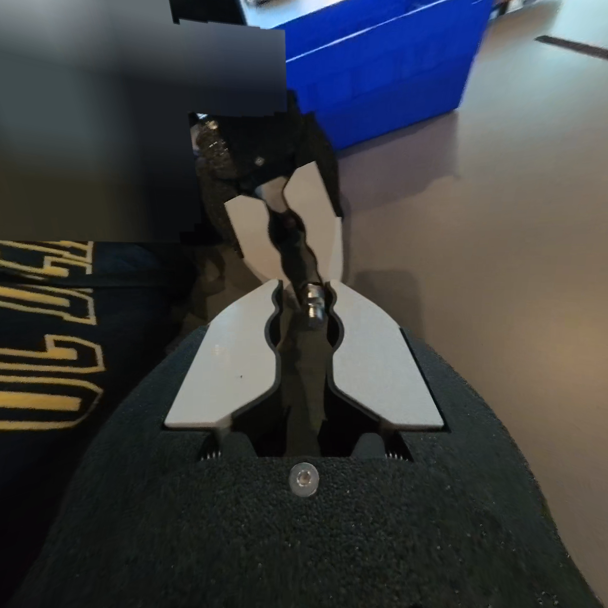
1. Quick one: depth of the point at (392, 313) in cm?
18.5 cm
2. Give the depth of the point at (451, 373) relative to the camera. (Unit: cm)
7.5 cm
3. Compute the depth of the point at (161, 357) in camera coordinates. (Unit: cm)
19.1 cm
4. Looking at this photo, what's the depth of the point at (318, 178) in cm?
16.8 cm
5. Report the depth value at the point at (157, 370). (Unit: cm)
7.6 cm
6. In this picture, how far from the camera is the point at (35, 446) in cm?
10.2 cm
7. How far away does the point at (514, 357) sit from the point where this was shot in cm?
15.1 cm
